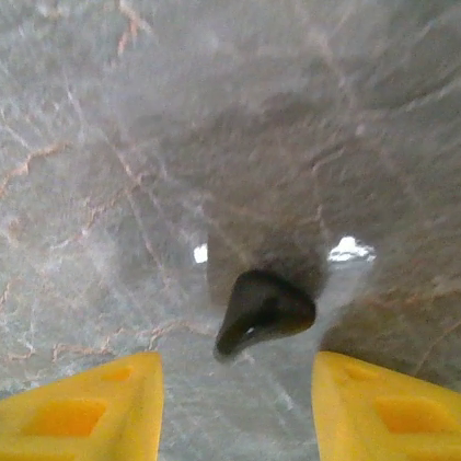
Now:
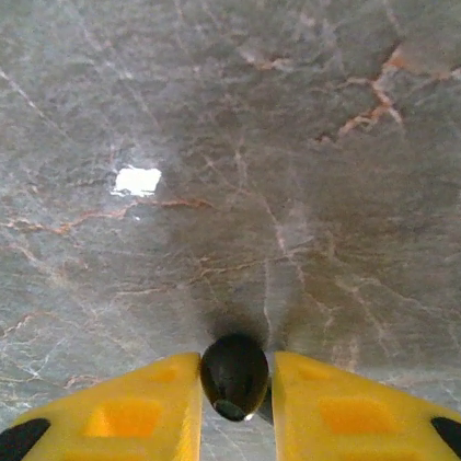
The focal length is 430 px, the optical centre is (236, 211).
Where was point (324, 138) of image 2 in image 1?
[113, 61]
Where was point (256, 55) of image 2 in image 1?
[46, 8]
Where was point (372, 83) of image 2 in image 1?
[119, 5]
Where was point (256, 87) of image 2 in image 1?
[56, 34]
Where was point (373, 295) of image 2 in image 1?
[215, 211]
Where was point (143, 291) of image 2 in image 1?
[64, 242]
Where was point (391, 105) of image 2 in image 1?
[139, 18]
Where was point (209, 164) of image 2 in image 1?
[56, 108]
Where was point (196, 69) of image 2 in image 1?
[21, 31]
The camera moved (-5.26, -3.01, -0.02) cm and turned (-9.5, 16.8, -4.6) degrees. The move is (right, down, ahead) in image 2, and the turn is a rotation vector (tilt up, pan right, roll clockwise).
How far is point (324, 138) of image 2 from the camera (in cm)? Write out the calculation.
Match in image 1: (113, 61)
Lens distortion: small
With the camera's turn undone = (113, 61) rotated by (9.5, -16.8, 4.6) degrees = (-40, -73)
Shift in x = -40 − 324 = -364 px
Pixels from centre = -40 − 236 = -276 px
Depth = (focal length × move right − pixels from centre × move ahead) / shift = (430 × (-5.26) − (-276) × (-0.02)) / (-364) = (-2261.8 − 5.52) / (-364) = -2267.32 / (-364) = 6.2 cm
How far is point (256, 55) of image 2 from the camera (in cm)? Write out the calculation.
Match in image 1: (46, 8)
Lens distortion: small
With the camera's turn undone = (46, 8) rotated by (9.5, -16.8, 4.6) degrees = (-143, -173)
Shift in x = -143 − 256 = -399 px
Pixels from centre = -143 − 236 = -379 px
Depth = (focal length × move right − pixels from centre × move ahead) / shift = (430 × (-5.26) − (-379) × (-0.02)) / (-399) = (-2261.8 − 7.58) / (-399) = -2269.38 / (-399) = 5.7 cm
